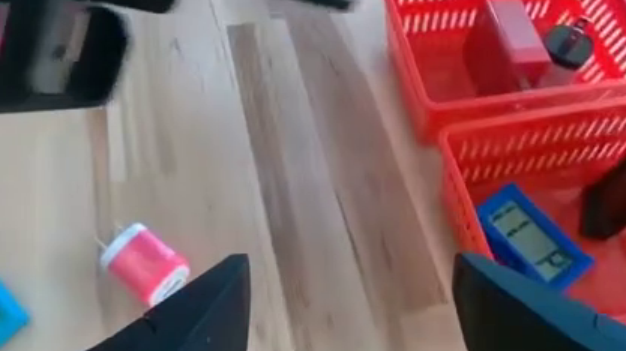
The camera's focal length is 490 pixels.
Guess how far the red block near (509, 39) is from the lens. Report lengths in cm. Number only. 29.5
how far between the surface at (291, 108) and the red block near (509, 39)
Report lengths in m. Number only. 0.142
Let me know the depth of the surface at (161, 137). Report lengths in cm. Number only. 31.4
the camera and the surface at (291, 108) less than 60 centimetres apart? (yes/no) Yes.
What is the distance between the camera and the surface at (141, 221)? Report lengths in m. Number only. 0.286
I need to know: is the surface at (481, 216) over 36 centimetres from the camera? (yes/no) No.
